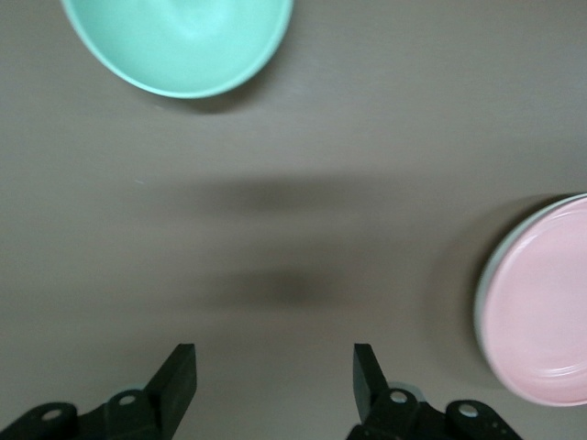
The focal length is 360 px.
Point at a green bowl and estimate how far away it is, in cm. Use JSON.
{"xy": [184, 41], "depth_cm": 25.2}
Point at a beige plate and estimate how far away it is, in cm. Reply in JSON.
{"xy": [541, 302], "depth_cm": 32.8}
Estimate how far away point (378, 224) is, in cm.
30.9
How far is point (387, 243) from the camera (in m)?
0.31
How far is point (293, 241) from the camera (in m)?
0.31
